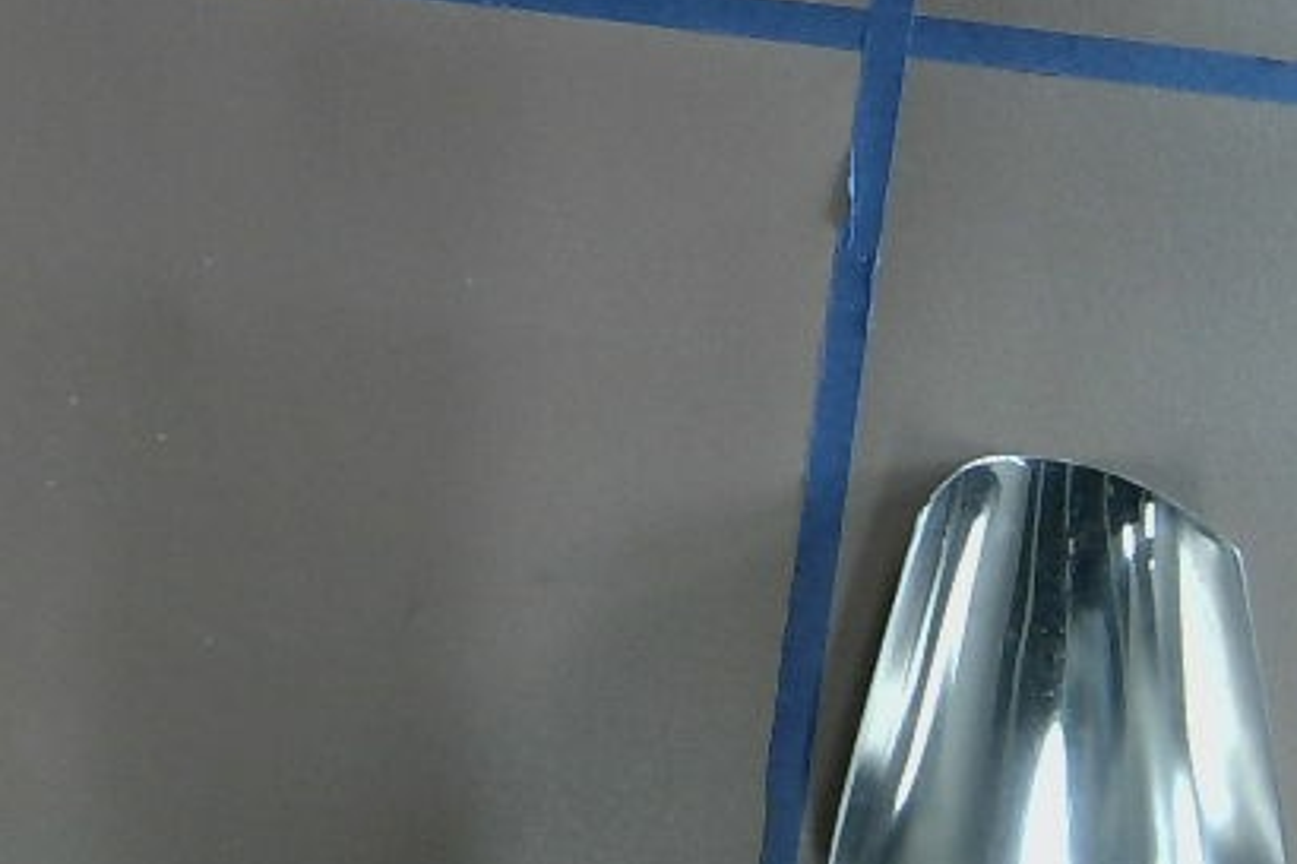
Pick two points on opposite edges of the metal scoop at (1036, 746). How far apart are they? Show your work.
Actual span ≈ 9.3 cm
Edges: (852, 746), (1270, 746)
Apparent span = 1270 − 852 = 418 px
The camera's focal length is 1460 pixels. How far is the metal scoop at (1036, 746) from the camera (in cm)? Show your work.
Depth = focal length × actual span ÷ apparent span = 1460 × 9.3 ÷ 418 = 32.5 cm
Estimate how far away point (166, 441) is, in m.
0.35
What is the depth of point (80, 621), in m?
0.35
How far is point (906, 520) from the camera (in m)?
0.34
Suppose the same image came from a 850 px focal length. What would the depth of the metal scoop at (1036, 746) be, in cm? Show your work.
Depth = focal length × actual span ÷ apparent span = 850 × 9.3 ÷ 418 = 18.9 cm
